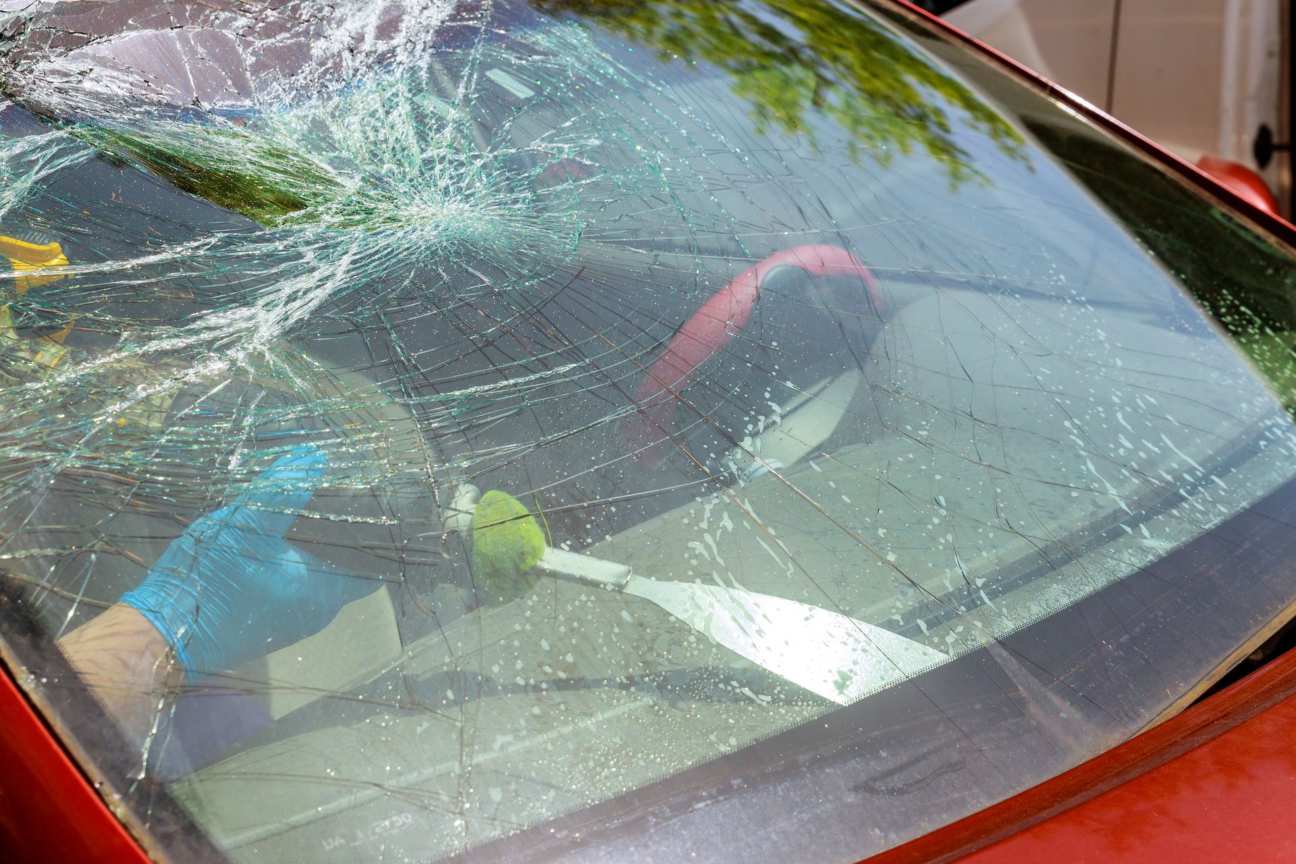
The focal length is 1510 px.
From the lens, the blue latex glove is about 104.5 centimetres away.
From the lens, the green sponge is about 108.4 centimetres away.
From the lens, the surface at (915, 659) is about 110.4 centimetres away.
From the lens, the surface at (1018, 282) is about 141.2 centimetres away.
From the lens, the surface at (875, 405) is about 122.9 centimetres away.
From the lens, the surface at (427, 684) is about 103.5 centimetres away.
